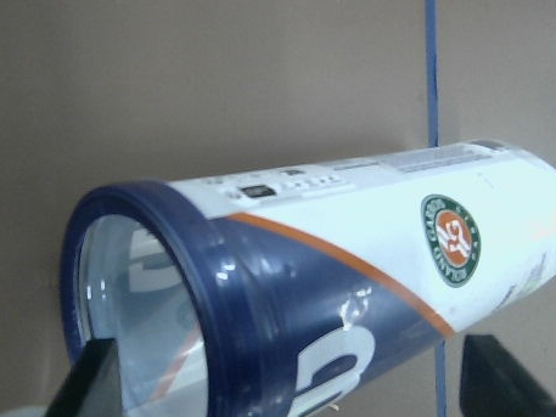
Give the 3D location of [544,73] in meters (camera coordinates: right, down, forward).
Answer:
(0.181, -0.092, 0.398)

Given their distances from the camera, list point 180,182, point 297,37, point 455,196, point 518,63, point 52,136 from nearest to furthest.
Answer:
point 180,182 < point 52,136 < point 455,196 < point 297,37 < point 518,63

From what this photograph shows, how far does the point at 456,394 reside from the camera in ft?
1.139

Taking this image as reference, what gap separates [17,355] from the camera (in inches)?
6.30

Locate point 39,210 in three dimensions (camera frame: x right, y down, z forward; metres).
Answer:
(-0.069, 0.001, 0.161)

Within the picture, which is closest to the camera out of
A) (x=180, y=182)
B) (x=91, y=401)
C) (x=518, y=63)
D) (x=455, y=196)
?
(x=91, y=401)

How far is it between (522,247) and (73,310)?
0.515ft

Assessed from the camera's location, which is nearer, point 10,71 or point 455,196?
point 10,71

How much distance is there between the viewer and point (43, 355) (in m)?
0.166

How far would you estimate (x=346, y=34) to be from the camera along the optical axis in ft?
0.818

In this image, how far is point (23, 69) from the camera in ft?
0.507

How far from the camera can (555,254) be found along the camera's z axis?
237 millimetres

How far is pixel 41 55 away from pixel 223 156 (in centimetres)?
7.2

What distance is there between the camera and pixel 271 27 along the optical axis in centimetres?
21.8

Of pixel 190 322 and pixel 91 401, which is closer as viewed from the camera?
pixel 91 401

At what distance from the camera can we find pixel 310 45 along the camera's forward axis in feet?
0.768

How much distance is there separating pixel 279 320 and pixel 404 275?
49 millimetres

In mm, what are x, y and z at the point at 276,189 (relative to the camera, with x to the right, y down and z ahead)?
(0, -5, 151)

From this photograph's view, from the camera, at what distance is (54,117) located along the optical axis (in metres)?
0.162

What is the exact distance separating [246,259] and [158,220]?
2.1 centimetres

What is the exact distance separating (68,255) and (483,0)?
280 mm

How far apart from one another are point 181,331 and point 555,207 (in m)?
0.161

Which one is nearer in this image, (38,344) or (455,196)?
(38,344)
